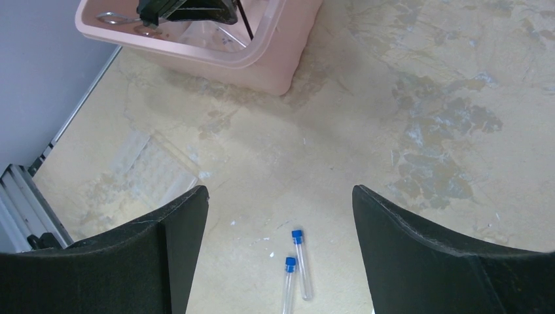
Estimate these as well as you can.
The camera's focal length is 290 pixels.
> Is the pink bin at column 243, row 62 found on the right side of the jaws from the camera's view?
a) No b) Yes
a)
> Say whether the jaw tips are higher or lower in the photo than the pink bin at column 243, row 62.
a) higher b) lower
b)
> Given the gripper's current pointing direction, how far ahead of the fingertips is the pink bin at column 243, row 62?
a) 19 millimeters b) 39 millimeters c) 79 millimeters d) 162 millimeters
d)
